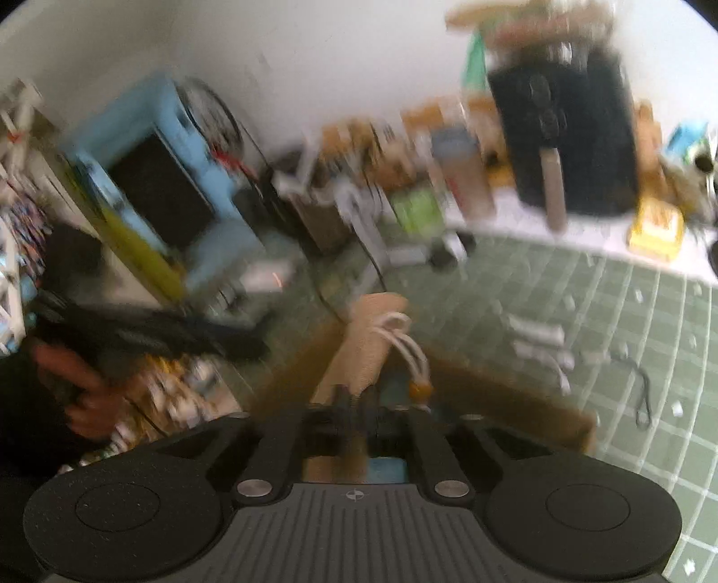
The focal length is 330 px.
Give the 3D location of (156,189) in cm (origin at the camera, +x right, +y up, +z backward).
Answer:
(-261.1, 163.2, -368.8)

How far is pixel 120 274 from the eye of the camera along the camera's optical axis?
5.587 feet

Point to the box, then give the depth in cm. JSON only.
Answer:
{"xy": [515, 385], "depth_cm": 20.0}

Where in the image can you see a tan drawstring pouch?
[372, 340]

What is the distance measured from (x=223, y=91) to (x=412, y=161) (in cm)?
194.4

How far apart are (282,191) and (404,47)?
2.515 ft

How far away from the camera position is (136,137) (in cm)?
299.8

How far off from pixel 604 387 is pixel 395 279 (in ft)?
1.33

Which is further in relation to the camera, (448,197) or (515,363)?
(448,197)

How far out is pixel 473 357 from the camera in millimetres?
422

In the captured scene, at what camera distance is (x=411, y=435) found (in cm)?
7.9

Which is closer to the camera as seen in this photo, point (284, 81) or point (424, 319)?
point (424, 319)

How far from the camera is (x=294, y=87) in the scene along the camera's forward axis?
1337 mm

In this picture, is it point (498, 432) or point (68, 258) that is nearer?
point (498, 432)

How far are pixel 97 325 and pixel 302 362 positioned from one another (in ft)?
0.64

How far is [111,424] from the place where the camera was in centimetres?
21.3

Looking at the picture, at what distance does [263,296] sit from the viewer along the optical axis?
808mm

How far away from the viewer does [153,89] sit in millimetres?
2334

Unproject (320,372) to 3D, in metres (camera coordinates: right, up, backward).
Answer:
(-0.034, -0.062, -0.339)
